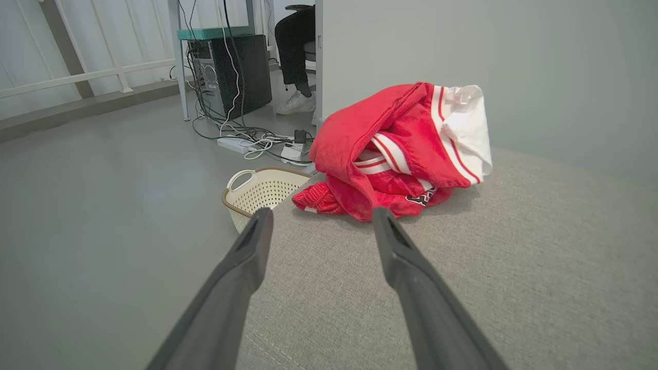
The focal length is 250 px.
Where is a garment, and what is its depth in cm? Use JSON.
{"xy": [401, 149], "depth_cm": 25.2}
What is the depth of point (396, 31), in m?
0.669
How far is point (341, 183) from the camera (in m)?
0.264
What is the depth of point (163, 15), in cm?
146.2
